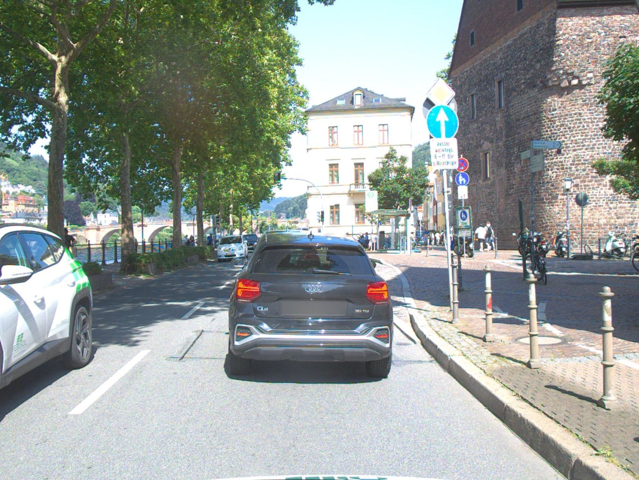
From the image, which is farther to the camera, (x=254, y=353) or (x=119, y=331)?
(x=119, y=331)

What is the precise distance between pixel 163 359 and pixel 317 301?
2428 mm

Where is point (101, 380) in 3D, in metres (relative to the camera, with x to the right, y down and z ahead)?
(-2.32, 1.42, 6.81)

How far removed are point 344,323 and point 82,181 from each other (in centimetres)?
3702

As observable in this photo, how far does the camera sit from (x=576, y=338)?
806 centimetres

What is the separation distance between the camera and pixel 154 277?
25839mm

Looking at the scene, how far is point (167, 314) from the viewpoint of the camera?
483 inches

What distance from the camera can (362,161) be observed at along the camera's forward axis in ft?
226

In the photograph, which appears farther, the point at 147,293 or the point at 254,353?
the point at 147,293

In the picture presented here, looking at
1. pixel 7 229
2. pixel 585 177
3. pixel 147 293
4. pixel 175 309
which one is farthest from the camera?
pixel 585 177

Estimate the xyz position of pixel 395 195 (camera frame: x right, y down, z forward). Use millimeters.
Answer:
(5079, -2840, 43299)

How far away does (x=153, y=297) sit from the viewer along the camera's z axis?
16.2m

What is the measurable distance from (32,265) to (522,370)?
487cm

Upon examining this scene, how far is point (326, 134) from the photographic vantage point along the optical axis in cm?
6909

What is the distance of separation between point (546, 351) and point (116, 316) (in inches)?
331

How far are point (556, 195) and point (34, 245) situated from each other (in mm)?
37722

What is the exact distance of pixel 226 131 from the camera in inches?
1633

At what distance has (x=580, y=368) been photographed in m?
6.48

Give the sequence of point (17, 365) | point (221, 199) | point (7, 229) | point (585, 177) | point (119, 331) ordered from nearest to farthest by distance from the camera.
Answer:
1. point (17, 365)
2. point (7, 229)
3. point (119, 331)
4. point (585, 177)
5. point (221, 199)

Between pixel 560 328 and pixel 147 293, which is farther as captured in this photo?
pixel 147 293

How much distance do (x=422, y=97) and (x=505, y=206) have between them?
115ft

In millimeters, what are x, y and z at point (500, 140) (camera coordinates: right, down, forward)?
(13009, -6853, 46791)

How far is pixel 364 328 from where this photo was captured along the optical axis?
632 centimetres
